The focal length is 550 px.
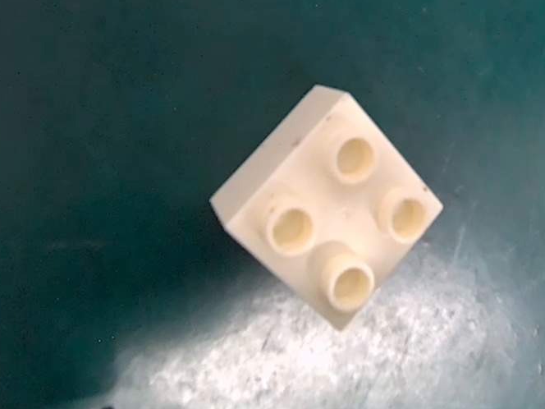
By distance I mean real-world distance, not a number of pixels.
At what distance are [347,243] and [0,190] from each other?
0.200ft

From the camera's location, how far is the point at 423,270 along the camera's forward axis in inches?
5.18

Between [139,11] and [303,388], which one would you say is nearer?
[139,11]

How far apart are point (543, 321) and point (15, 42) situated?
5.38 inches

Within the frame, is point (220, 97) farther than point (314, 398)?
No

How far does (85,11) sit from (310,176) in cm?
4.8

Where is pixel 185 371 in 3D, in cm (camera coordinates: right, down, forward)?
(-1.6, 3.2, 12.4)

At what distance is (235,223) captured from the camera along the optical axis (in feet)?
0.321

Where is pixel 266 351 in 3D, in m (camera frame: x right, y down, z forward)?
(0.000, 0.029, 0.127)

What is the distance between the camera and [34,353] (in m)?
0.116

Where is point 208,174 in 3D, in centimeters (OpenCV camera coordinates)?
(-1.1, -0.6, 11.5)

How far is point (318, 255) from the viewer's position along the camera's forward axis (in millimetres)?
101

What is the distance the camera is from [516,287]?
13.9cm

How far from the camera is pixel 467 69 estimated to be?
0.400 feet

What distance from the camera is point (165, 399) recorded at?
0.407ft

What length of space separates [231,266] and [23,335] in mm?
38

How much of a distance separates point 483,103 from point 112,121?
8.1cm

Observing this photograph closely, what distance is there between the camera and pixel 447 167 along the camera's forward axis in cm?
12.7

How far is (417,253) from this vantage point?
13.0 centimetres
